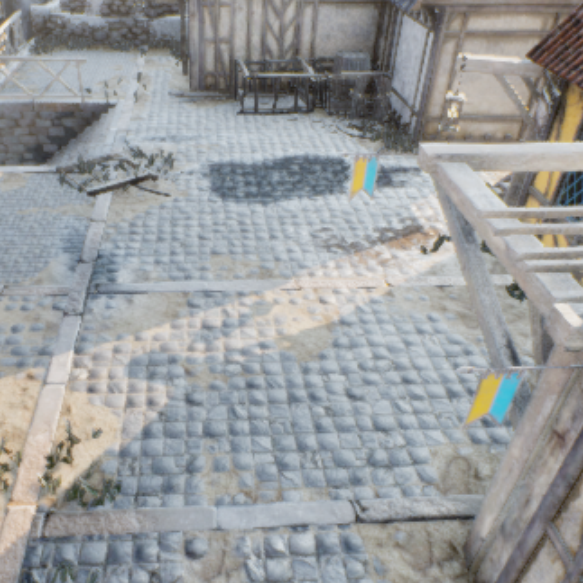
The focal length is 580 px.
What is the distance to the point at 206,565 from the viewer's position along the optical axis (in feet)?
17.2

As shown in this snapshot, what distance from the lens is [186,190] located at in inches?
462

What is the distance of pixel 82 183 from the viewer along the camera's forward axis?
38.7ft

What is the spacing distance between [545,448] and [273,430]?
3173mm

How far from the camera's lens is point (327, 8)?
637 inches

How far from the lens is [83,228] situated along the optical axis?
10.3 meters

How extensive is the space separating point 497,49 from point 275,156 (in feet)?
17.3

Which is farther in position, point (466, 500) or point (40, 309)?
point (40, 309)

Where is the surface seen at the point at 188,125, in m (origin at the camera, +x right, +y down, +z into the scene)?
(-2.72, -4.23, 14.83)

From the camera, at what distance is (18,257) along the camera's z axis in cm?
934

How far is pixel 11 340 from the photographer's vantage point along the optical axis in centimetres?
758

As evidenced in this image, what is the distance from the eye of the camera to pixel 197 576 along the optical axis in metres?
5.14

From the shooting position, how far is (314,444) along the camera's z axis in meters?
6.56

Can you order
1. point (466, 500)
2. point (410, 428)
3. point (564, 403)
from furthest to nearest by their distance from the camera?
point (410, 428) > point (466, 500) > point (564, 403)

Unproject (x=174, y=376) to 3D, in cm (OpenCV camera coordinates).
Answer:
(-154, 110, 728)

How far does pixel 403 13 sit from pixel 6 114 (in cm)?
1097

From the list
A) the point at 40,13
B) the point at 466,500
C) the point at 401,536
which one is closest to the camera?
the point at 401,536

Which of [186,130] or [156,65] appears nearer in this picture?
[186,130]

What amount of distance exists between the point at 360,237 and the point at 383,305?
2.07 meters

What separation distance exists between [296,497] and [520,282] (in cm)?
309

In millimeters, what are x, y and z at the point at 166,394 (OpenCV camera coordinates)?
(-1577, 1289, 7003)

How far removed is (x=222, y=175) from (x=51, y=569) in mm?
8962

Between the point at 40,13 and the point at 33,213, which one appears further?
the point at 40,13
